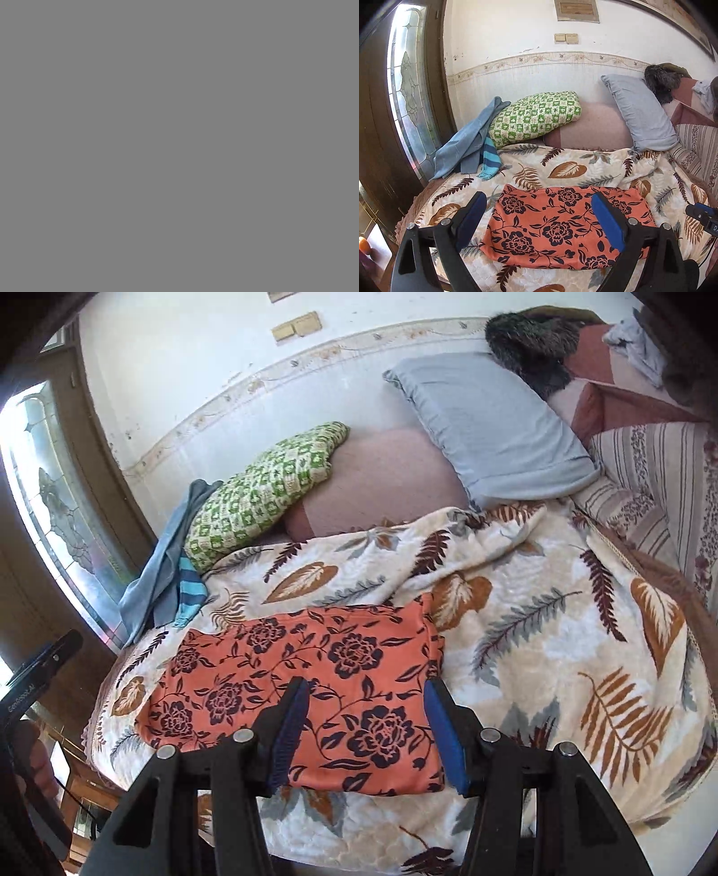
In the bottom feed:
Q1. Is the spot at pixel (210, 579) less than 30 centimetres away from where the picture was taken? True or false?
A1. false

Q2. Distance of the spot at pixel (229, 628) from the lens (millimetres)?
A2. 481 millimetres

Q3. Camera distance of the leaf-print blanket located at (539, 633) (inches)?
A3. 11.7 inches

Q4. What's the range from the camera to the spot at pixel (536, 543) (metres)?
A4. 0.417 metres

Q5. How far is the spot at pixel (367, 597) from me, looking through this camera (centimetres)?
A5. 43.9 centimetres

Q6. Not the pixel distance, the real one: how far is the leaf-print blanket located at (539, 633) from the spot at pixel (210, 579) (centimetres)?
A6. 75.4 centimetres

